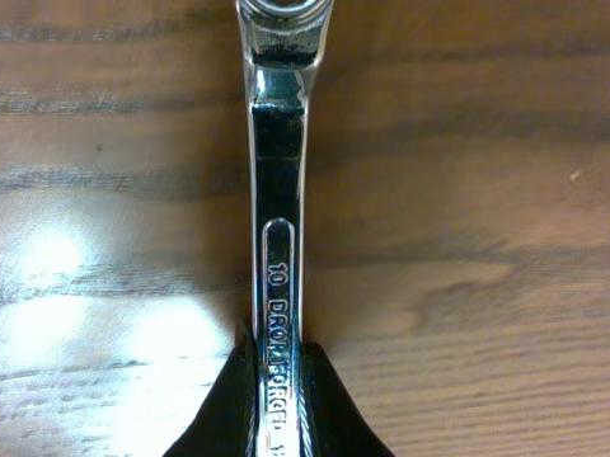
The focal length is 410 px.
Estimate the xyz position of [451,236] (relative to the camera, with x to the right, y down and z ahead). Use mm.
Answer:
(31, 2, 91)

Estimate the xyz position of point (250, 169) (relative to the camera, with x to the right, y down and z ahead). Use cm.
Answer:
(-1.0, -1.1, 7.8)

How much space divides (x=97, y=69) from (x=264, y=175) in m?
0.035

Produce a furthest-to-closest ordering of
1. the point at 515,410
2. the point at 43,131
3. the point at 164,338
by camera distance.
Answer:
the point at 515,410 > the point at 164,338 > the point at 43,131

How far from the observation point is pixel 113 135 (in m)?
0.072

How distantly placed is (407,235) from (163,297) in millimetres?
54

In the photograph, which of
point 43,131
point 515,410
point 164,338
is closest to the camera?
point 43,131

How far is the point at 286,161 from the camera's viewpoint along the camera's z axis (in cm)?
7.7

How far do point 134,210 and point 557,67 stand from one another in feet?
0.279

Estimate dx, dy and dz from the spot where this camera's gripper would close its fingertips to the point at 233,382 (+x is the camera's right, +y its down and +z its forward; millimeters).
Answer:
(-5, -6, -21)

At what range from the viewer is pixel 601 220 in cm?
9.6

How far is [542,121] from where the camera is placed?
0.084 meters

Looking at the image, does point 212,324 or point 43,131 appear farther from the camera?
point 212,324

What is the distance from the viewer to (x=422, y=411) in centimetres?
11.1

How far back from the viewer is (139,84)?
0.230 ft

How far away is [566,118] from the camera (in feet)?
0.279

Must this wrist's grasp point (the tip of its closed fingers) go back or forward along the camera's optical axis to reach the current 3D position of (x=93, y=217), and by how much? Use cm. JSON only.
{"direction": "back", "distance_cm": 1.7}

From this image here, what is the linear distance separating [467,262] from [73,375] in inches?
3.67

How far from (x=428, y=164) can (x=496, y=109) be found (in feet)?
0.052

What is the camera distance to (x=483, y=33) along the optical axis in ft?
0.249

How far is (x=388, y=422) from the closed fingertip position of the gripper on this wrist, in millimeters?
38

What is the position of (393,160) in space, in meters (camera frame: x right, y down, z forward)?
(0.017, -0.013, 0.083)

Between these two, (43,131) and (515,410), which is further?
(515,410)

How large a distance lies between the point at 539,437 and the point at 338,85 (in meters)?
0.114

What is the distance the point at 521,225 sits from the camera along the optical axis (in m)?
0.093

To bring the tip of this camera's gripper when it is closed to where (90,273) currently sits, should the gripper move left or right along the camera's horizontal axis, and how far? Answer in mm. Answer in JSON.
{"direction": "left", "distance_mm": 36}
